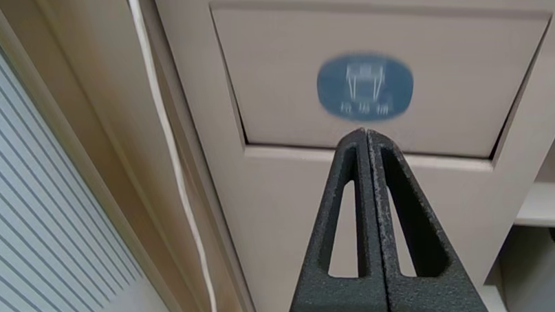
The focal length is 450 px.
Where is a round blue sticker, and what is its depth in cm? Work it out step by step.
Location: (365, 81)
Edge pixels: (317, 87), (412, 87)
Size in the image = 412 - 317 = 95 px
Physical size ~ 10.0 cm
Distance = focal length * physical size / size in the image = 450 * 10.0 / 95 = 47.4 cm
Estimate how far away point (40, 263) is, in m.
0.403
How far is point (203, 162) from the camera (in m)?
0.563
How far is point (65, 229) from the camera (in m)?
0.436
